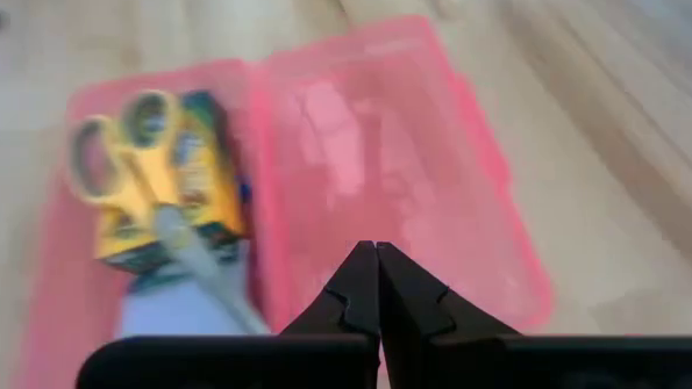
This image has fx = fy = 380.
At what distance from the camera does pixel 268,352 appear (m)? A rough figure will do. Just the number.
0.03

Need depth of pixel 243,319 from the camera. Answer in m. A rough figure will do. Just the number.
0.20

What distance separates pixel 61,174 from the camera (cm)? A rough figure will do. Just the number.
28

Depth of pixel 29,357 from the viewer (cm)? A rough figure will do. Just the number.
22

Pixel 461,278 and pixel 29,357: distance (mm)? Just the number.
255

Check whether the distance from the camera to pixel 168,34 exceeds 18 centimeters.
Yes

